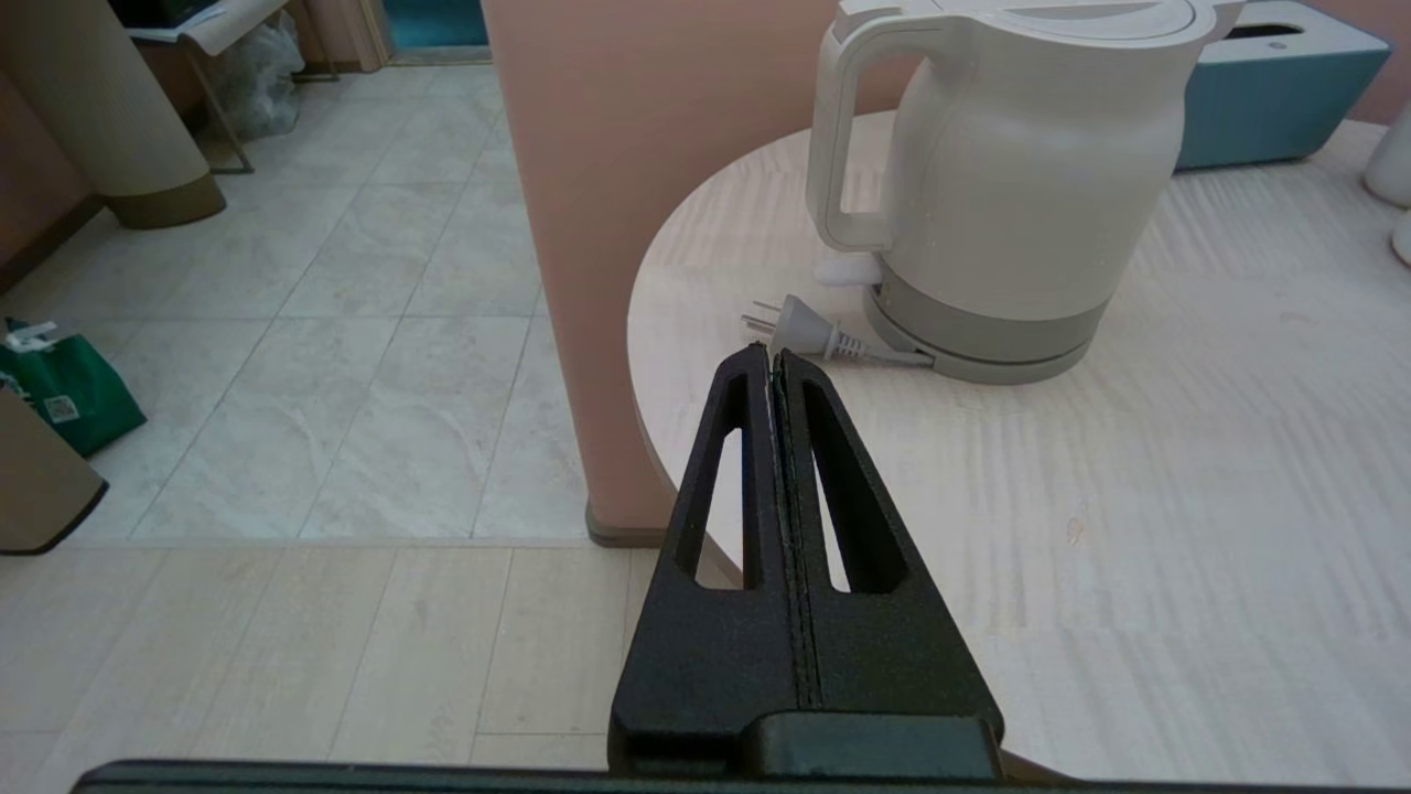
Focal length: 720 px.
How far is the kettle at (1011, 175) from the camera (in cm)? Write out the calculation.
Real size: about 17.6 cm
Edge pixels: (809, 142), (1157, 199)
Apparent size = sqrt((1157 - 809)^2 + (199 - 142)^2) = 353 px
Distance = focal length * real size / apparent size = 720 * 17.6 / 353 = 35.9 cm
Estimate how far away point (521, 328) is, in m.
1.605
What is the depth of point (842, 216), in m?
0.397
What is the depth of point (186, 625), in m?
1.136
